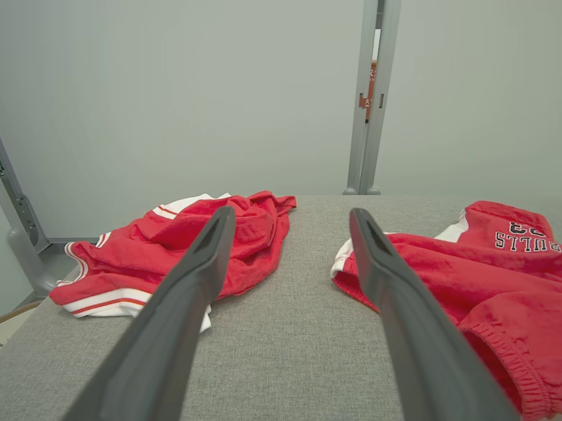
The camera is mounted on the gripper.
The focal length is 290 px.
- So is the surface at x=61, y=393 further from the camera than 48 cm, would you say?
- No
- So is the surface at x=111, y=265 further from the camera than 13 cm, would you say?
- Yes
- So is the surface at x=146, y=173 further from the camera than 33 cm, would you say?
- Yes
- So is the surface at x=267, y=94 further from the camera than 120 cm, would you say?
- No
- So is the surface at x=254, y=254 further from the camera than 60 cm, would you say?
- No
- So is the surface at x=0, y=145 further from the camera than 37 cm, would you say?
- Yes
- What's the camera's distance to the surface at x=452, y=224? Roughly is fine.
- ~39 cm
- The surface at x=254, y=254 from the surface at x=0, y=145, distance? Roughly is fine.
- ~89 cm
